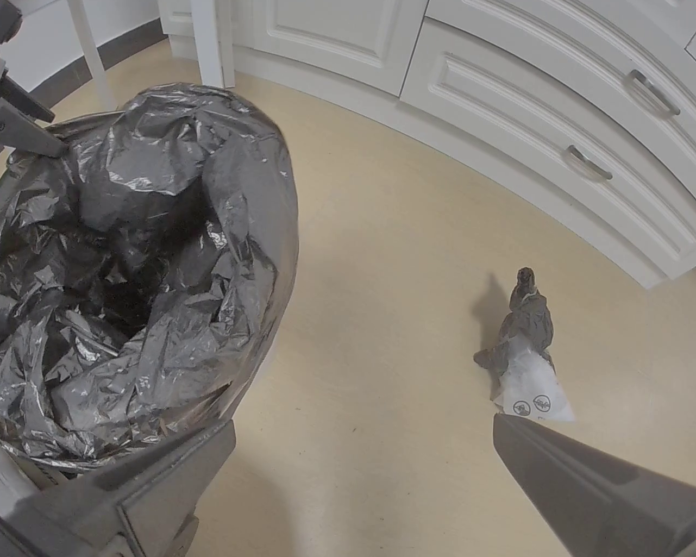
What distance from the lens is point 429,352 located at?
0.38m

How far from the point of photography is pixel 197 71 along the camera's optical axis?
655 mm

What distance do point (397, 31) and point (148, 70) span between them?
0.78 metres

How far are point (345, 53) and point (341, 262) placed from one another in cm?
45.6

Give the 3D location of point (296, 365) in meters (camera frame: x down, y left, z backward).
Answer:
(0.112, 0.066, -0.352)

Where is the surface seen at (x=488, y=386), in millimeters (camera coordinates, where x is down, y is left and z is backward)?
(157, -205, -370)

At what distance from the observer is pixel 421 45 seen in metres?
0.42

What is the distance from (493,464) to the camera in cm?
31.8

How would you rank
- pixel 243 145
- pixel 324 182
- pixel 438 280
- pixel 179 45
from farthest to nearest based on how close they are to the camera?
pixel 179 45
pixel 324 182
pixel 438 280
pixel 243 145

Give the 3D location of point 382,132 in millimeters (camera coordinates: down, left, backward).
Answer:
(-336, -77, -603)

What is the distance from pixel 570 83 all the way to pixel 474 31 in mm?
181

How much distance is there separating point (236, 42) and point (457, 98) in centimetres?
57.5

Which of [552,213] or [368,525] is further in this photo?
[552,213]

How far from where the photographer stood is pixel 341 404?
13.29 inches

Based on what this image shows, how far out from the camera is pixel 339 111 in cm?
62.2

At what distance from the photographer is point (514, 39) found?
0.33m

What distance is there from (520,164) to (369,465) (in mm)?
615

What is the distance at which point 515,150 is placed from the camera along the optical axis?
48.8cm

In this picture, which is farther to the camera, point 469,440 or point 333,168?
point 333,168

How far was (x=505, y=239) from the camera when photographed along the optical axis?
50.6cm

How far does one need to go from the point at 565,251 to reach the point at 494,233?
19.7 cm

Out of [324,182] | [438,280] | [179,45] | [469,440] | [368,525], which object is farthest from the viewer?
[179,45]

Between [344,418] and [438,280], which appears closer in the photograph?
[344,418]
